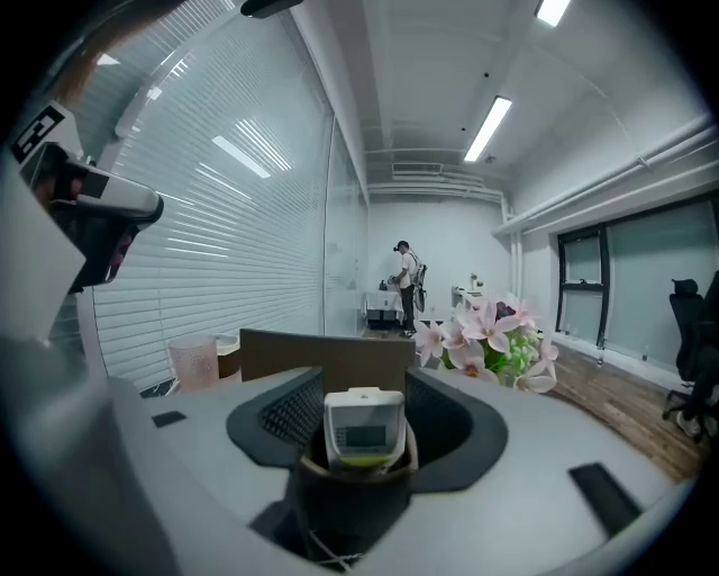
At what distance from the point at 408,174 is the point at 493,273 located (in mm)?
2753

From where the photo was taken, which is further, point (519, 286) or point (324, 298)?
point (519, 286)

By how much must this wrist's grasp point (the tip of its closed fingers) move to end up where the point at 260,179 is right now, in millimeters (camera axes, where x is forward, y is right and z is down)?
(408, -382, -453)

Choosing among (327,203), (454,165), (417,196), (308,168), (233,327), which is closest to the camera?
(233,327)

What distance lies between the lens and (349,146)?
165.1cm

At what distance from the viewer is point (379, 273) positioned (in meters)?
3.65

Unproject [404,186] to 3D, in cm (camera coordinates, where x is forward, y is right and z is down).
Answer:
(298.8, 79.3, -195.5)

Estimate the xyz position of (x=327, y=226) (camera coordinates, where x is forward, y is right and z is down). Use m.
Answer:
(1.187, -0.268, -0.437)

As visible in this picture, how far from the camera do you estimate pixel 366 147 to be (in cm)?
271.5

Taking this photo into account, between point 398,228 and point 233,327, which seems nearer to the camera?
point 233,327

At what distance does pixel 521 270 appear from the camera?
2.73 m

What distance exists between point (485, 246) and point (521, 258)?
80.5cm

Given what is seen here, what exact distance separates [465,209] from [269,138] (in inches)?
156.46

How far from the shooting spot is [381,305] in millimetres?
3063

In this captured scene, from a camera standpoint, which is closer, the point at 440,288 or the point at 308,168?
the point at 308,168

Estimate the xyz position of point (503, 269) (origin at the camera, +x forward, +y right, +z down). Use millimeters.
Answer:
(3164, 3113, -382)

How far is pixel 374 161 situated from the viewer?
302.3 centimetres

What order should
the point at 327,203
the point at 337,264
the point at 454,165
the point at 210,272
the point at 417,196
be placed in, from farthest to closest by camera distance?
the point at 417,196, the point at 454,165, the point at 337,264, the point at 327,203, the point at 210,272

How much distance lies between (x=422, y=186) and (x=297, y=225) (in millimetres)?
3057

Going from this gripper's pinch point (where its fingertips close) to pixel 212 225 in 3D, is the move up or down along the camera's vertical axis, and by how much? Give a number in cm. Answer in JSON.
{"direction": "up", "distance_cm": 22.1}

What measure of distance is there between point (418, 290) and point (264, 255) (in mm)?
2905

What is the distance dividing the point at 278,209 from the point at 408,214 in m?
3.38

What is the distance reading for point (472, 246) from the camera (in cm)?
328.7

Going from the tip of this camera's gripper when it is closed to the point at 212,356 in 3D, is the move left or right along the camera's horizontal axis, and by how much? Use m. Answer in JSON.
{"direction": "left", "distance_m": 0.219}

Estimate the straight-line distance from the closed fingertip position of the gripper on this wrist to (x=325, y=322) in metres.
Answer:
1.14

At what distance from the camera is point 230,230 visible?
16.86 inches

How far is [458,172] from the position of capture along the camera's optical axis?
9.222 ft
